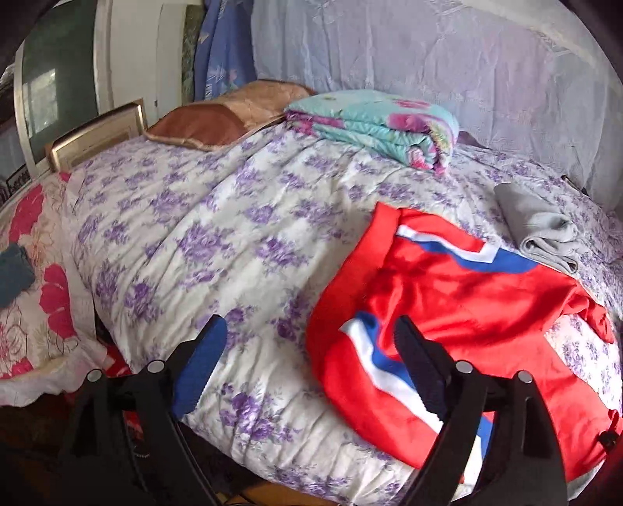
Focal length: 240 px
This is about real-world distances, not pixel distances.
Prompt: How long would a straight line from the spot at pixel (276, 230) to the spot at pixel (152, 187) be?
Response: 0.256 m

Prompt: Is the spot at pixel (183, 153) nearer to the point the photo was taken from than the spot at pixel (152, 187)? Yes or no?
Response: No

Prompt: The spot at pixel (420, 137) nearer to the lens than the spot at pixel (388, 452)? Yes or no?
Response: No

Prompt: Hey, which is nearer the camera, the spot at pixel (424, 169) or the spot at pixel (276, 230)?
Response: The spot at pixel (276, 230)

Prompt: please estimate depth for the spot at pixel (129, 312)
Response: 0.188 m

Prompt: Using depth, how far is the spot at pixel (424, 169) from the spot at pixel (129, 312)?
Response: 0.576 m

Prompt: The spot at pixel (388, 452) from the spot at pixel (420, 137), distance?
Response: 0.542 m

